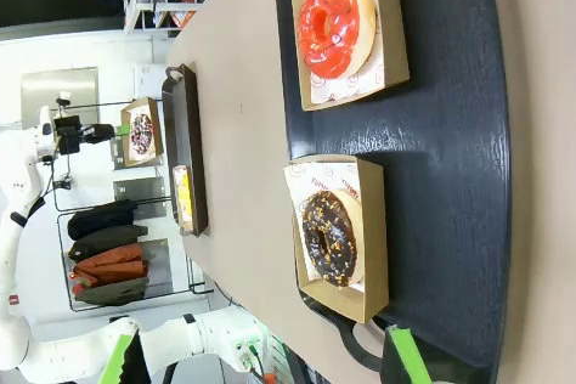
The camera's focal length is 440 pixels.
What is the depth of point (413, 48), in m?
0.309
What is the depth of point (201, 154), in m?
0.935
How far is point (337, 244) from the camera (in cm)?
40.1
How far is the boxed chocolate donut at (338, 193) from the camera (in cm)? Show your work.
Actual span ≈ 15.0 cm
Edges: (333, 156), (340, 314)
Apparent span = √((340 − 333)² + (314 − 156)²) = 158 px
Depth = focal length × actual span ÷ apparent span = 440 × 15.0 ÷ 158 = 41.8 cm
